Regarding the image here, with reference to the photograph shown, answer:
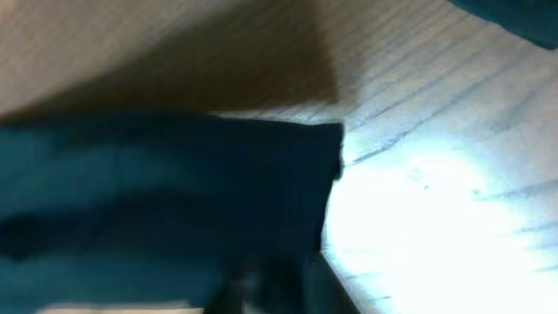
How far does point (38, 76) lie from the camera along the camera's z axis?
24.2 centimetres

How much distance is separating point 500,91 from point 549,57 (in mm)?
24

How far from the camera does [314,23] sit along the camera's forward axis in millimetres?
193

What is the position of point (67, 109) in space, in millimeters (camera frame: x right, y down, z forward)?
(-129, -29, 248)

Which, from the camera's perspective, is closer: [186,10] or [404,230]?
[186,10]

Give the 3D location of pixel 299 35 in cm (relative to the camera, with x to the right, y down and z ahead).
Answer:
(1.0, -5.9, 19.7)

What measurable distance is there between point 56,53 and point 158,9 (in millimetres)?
73

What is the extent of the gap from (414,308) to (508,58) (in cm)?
15.7

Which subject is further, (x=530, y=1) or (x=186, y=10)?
(x=186, y=10)

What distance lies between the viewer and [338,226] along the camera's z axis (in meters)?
0.24

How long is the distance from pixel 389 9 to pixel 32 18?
195 mm

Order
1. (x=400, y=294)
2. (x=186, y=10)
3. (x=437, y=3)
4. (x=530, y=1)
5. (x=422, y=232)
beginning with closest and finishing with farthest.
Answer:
(x=530, y=1), (x=437, y=3), (x=186, y=10), (x=422, y=232), (x=400, y=294)

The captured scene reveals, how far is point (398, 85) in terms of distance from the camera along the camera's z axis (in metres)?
0.20

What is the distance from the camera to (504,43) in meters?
0.18

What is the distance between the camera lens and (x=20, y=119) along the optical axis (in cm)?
26.0

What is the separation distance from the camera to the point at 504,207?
0.21 meters

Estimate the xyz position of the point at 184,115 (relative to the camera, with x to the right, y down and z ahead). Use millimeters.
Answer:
(-53, -24, 229)

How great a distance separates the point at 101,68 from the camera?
0.756ft

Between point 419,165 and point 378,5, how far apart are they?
8.4 centimetres

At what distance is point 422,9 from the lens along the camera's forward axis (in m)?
0.18

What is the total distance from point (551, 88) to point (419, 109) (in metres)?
0.06

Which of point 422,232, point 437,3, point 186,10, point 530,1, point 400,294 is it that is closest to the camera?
point 530,1

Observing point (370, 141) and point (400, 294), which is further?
point (400, 294)
